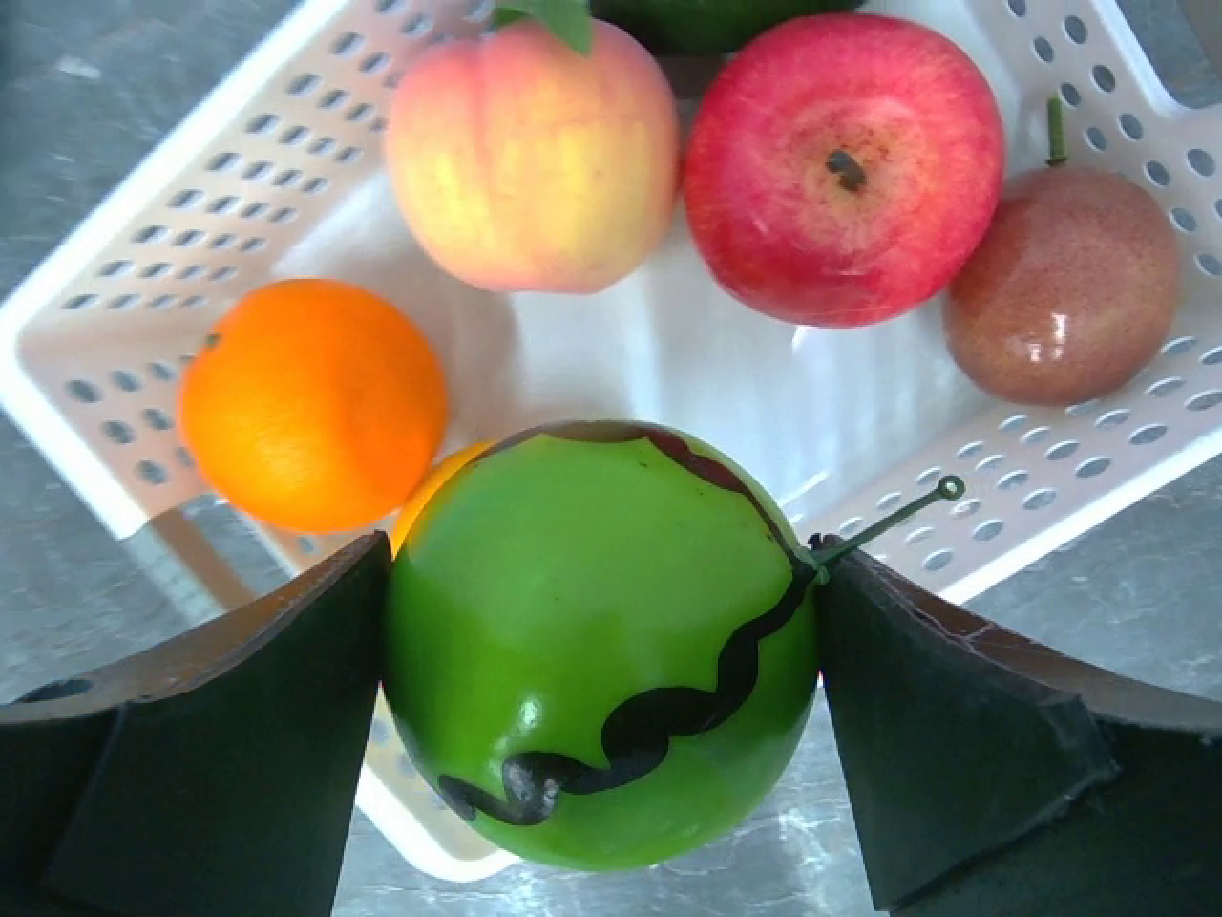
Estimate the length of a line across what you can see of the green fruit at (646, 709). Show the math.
Physical size: about 6.9 cm
Endpoints: (620, 870), (692, 436)
Size in the image = sqrt((692 - 620)^2 + (870 - 436)^2) = 440 px
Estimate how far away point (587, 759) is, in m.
0.103
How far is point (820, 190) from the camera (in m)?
0.177
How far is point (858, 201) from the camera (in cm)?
17.6
